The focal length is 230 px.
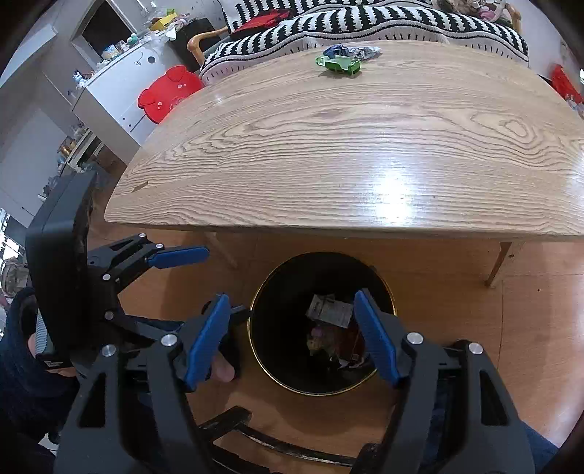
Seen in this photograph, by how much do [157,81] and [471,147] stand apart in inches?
49.64

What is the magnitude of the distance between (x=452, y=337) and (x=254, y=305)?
19.24 inches

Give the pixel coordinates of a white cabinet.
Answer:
(120, 84)

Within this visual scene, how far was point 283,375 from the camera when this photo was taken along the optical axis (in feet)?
1.114

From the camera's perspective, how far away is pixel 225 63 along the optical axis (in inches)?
31.52

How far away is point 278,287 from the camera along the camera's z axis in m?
0.418

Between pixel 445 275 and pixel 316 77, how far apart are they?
0.558 meters

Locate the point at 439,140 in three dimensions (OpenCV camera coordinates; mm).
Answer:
(152, -102, 179)

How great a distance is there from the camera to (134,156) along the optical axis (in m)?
0.528

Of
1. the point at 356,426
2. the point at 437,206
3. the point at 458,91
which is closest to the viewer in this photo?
the point at 437,206

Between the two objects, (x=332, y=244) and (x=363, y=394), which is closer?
(x=363, y=394)

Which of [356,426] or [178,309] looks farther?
[178,309]

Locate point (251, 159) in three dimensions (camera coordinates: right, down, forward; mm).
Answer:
(-52, -98, 263)

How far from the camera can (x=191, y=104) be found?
0.523 meters

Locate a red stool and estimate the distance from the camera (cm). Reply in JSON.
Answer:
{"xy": [168, 93], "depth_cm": 82.4}

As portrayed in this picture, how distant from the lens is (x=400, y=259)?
56.1 centimetres

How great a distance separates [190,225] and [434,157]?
0.910ft

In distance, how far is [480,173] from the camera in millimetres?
148

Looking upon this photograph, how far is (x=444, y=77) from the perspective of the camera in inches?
8.78
